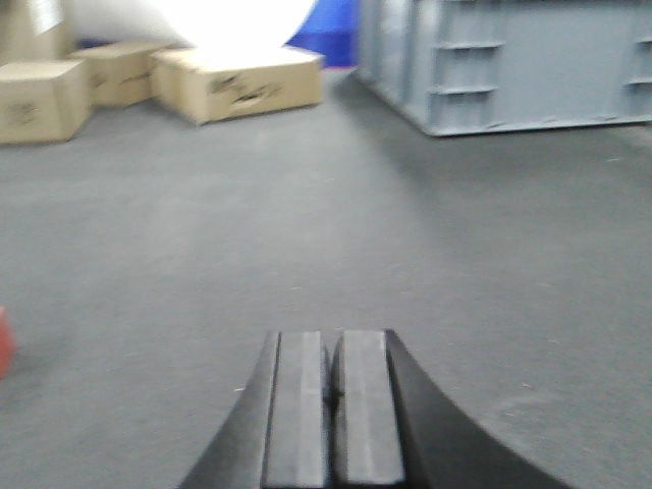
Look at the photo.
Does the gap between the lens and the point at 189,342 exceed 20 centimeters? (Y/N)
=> Y
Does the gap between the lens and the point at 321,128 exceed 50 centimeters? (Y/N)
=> Y
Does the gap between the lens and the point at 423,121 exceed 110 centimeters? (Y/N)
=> N
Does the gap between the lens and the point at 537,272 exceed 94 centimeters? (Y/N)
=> N
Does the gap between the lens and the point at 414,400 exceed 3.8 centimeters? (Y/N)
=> Y
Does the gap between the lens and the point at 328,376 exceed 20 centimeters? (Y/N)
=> N
